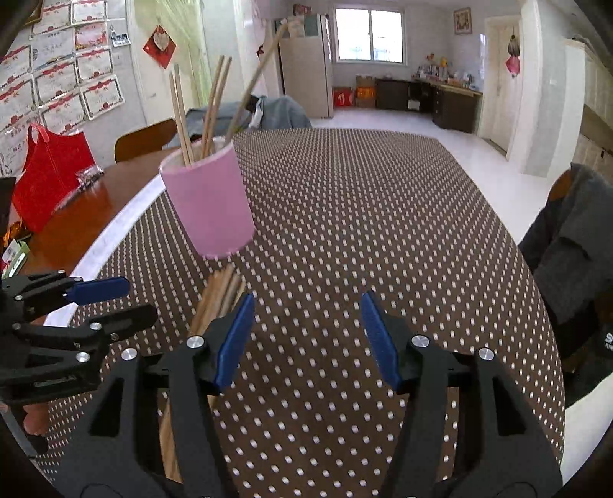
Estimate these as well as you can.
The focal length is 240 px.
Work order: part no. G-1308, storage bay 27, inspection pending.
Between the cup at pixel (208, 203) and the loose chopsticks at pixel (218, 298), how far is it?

Roughly 3.6 inches.

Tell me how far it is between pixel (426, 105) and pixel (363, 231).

Roughly 174.3 inches.

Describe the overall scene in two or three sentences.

A table with a brown, white-dotted covering fills the foreground, with a pink cup of wooden sticks and more sticks lying near black gripper fingers with blue tips. Behind it is a bright home interior with a refrigerator, a window and dark cabinets. Sheets of paper and a red bag can be seen on the left.

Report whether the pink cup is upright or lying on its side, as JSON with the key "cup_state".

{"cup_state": "upright"}

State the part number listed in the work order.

G-1308

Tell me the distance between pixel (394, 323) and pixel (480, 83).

Roughly 152.4 inches.

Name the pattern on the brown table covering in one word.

Dotted

